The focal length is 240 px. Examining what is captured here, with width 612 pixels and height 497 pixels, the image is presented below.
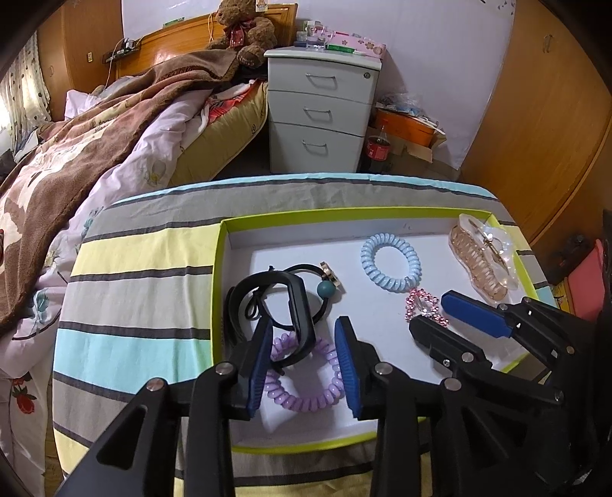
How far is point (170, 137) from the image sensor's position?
0.425 meters

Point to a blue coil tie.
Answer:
(391,263)

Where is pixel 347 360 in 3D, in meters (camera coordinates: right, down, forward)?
(0.019, 0.040, 0.090)

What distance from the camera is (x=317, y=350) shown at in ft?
0.472

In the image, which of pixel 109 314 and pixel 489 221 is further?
pixel 489 221

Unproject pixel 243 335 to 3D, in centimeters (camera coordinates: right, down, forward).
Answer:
(-3.5, 4.4, 13.3)

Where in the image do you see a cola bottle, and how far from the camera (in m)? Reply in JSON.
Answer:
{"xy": [379, 147], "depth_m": 0.882}

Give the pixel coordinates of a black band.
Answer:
[297,302]

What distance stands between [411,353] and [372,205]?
5.85 inches

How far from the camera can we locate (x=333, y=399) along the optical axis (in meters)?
0.126

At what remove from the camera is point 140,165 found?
0.363 metres

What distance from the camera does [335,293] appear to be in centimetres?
17.0

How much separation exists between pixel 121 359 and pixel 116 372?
0.039 feet

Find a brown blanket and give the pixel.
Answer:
(115, 133)

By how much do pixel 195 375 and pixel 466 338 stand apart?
20.8 cm

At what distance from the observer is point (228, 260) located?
16.8cm

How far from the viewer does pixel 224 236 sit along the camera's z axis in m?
0.165

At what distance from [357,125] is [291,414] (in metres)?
0.899

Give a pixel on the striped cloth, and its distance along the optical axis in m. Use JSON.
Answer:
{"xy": [134, 290], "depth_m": 0.161}

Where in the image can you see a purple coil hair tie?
(306,401)

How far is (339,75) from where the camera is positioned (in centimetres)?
60.4

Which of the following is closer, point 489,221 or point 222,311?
point 222,311

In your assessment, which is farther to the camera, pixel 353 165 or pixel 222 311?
pixel 353 165
